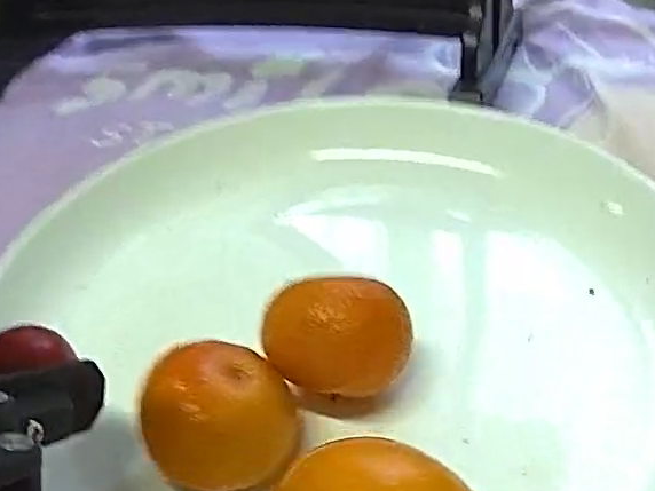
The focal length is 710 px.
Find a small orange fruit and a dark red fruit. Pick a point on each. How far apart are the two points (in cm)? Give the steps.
Small orange fruit: pixel (218, 419), depth ≈ 17.5 cm
Dark red fruit: pixel (26, 347), depth ≈ 16.2 cm
Difference across the image ≈ 5.1 cm
Depth difference = 17.5 − 16.2 = 1.3 cm
Distance = √(difference across the image² + depth difference²) = √(5.1² + 1.3²) = 5.3 cm
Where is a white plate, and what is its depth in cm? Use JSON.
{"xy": [581, 372], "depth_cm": 22.5}
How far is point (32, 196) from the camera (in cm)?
31.5
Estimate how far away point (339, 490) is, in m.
0.105
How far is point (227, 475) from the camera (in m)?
0.179
